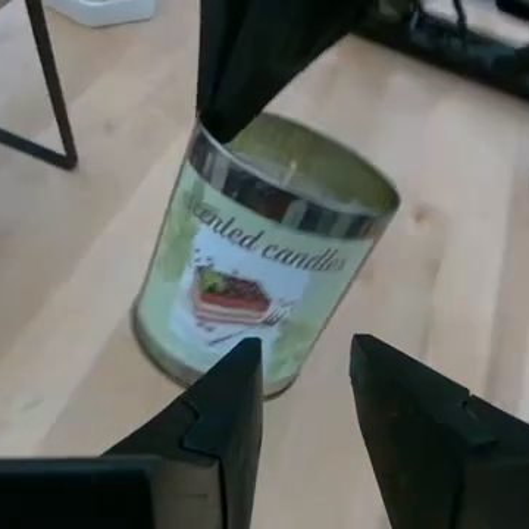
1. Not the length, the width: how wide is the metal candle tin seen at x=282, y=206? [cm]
~6.6 cm
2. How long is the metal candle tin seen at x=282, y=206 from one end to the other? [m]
~0.111 m
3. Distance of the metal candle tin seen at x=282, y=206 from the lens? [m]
~0.136 m
